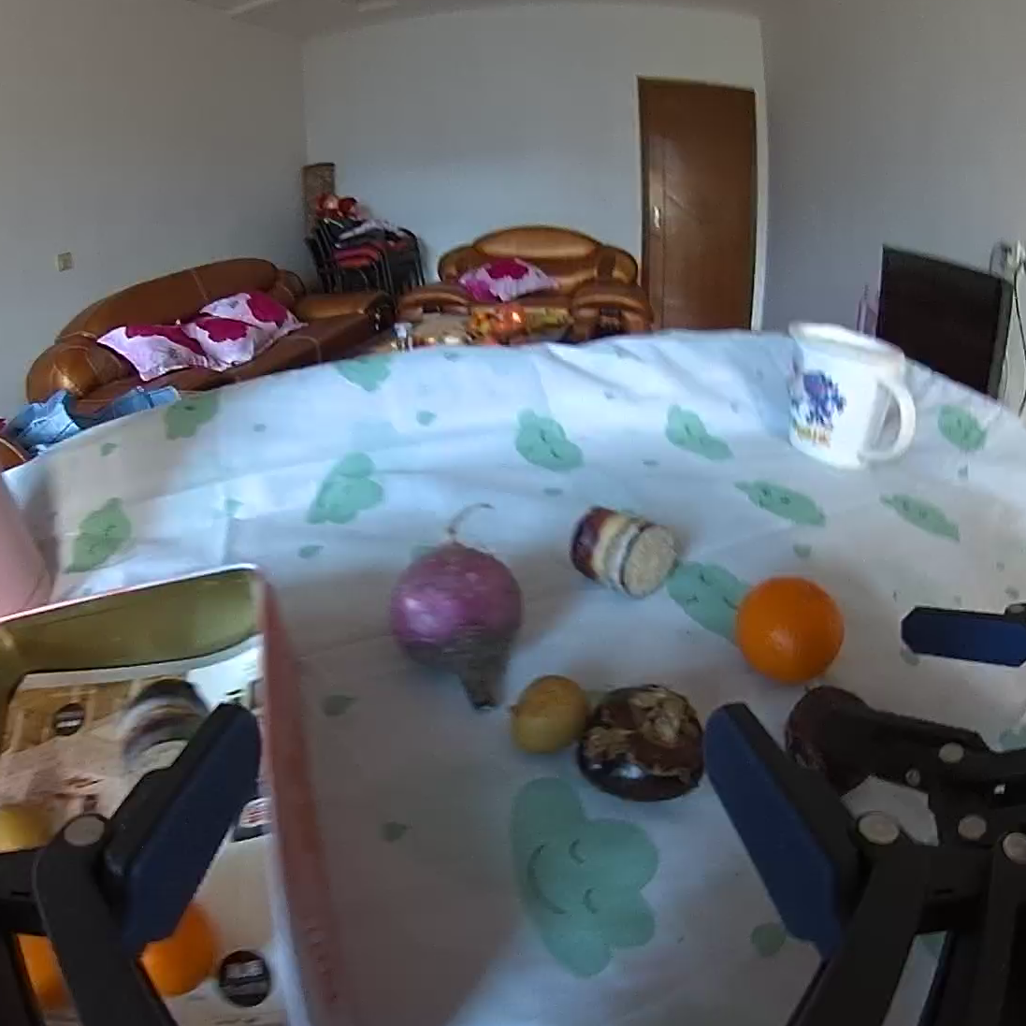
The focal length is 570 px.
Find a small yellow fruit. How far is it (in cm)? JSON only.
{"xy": [549, 726], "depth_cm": 18.1}
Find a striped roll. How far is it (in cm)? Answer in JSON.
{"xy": [622, 548], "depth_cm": 25.0}
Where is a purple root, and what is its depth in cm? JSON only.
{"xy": [455, 609], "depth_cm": 20.4}
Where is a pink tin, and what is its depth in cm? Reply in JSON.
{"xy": [298, 847], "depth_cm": 13.6}
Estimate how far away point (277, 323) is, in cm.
273.9
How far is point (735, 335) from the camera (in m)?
0.48
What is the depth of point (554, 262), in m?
3.45
